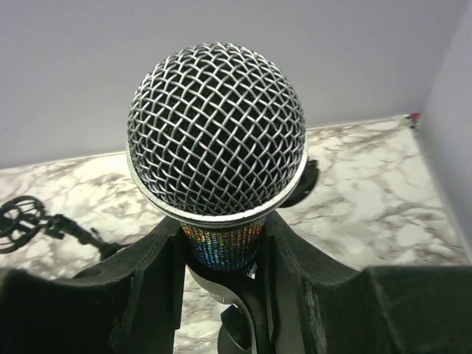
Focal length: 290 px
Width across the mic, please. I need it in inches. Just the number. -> 2.0
